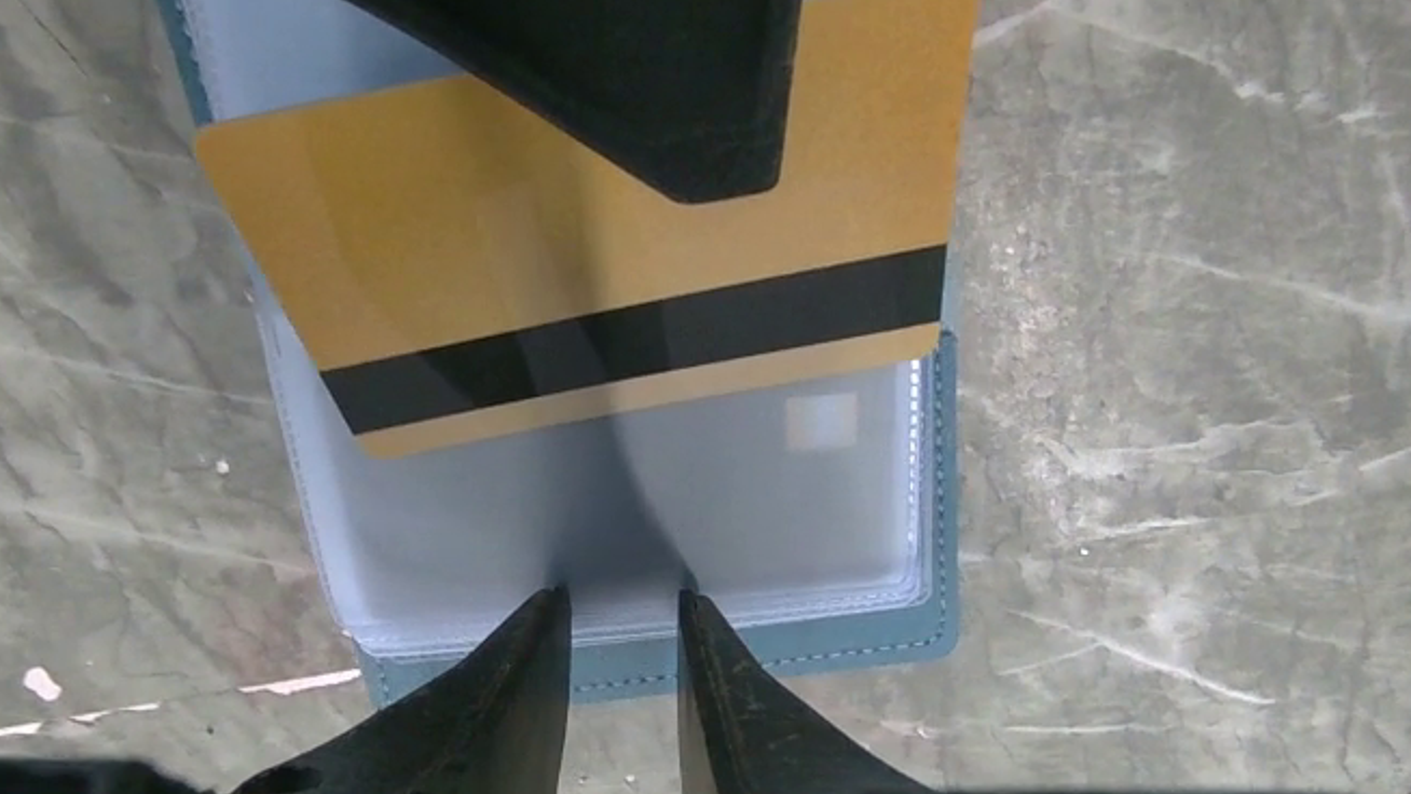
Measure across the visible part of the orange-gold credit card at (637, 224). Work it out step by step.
Physical size ≈ 8.4 cm
Endpoints: (279, 301), (954, 157)
Size in pixels = √((954 − 279)² + (301 − 157)²) = 690 px
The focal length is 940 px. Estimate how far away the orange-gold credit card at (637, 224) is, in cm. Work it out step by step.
Depth = focal length × physical size ÷ size in pixels = 940 × 8.4 ÷ 690 = 11.4 cm
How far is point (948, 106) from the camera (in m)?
0.104
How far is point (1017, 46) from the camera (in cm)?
12.9
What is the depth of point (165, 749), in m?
0.178
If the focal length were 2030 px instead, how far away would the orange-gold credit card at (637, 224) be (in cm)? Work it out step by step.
Depth = focal length × physical size ÷ size in pixels = 2030 × 8.4 ÷ 690 = 24.7 cm
